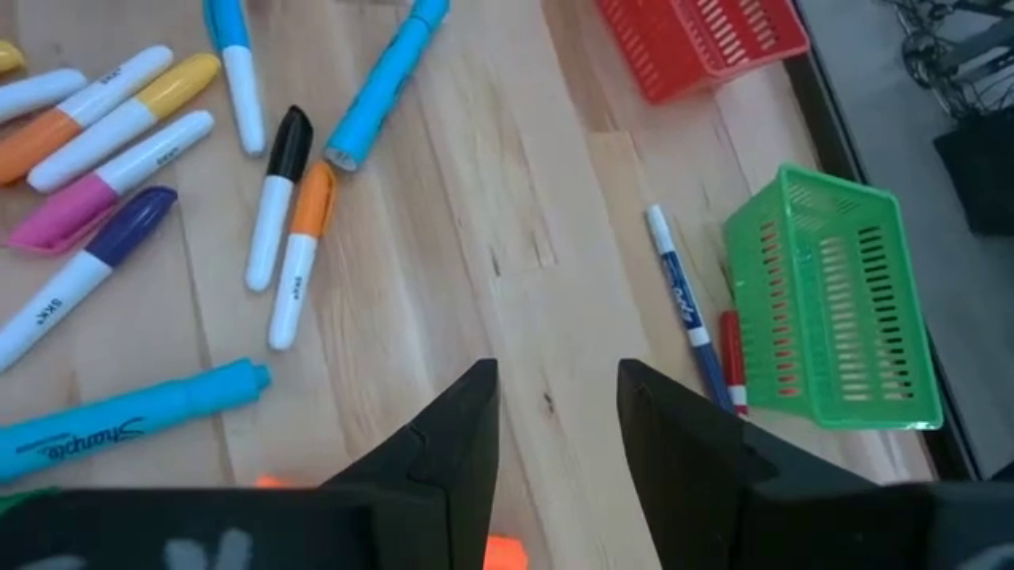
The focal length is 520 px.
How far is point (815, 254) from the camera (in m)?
0.380
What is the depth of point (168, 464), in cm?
19.6
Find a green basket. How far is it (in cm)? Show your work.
Position in the image: (835, 349)
Opposite edges: (739, 313), (915, 289)
Size in the image = √((915 − 739)² + (313 − 289)²) = 178 px
Physical size ≈ 11.8 cm
Distance = focal length × physical size ÷ size in the image = 520 × 11.8 ÷ 178 = 34.5 cm
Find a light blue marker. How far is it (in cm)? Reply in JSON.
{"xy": [43, 442], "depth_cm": 17.0}
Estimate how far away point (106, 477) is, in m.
0.188
